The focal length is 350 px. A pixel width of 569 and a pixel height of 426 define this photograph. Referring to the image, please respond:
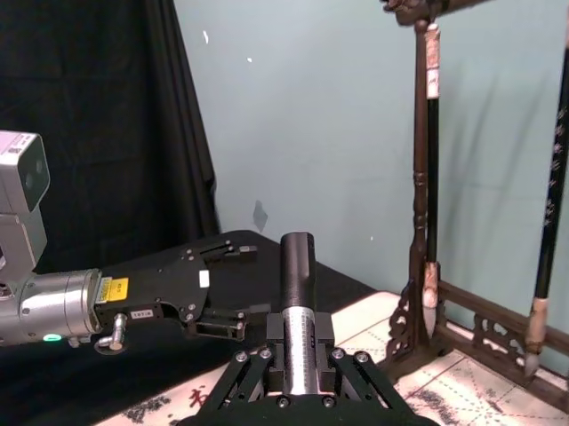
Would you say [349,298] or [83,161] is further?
[83,161]

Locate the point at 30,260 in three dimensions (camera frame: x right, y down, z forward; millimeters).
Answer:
(-185, 34, 251)

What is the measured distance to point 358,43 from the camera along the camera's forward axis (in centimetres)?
46.2

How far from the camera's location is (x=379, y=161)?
476mm

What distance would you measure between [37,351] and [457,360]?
0.510 m

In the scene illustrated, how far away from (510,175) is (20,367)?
608 mm

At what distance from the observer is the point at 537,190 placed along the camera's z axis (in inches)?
13.65

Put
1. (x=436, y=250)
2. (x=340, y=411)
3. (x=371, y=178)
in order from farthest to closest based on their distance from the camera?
(x=371, y=178)
(x=436, y=250)
(x=340, y=411)

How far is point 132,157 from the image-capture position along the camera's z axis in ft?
2.755

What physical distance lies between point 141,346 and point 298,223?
0.346 m

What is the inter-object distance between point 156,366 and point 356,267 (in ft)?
1.070

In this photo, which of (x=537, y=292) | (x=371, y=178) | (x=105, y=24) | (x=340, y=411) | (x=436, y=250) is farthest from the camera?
(x=105, y=24)

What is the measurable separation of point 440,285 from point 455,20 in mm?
283

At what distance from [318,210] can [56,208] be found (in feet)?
1.901

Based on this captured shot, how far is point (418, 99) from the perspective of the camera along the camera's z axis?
0.279 m

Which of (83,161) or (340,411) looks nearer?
(340,411)

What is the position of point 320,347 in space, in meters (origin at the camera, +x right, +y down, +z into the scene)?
(0.015, 0.057, 0.149)

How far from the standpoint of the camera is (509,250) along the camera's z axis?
381 mm

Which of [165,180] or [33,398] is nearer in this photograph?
[33,398]

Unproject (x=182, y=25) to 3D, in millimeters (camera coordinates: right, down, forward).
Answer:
(-248, -457, 836)

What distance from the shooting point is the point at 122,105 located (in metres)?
0.802

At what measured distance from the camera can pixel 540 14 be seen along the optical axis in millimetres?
314

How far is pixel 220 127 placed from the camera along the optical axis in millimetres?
818
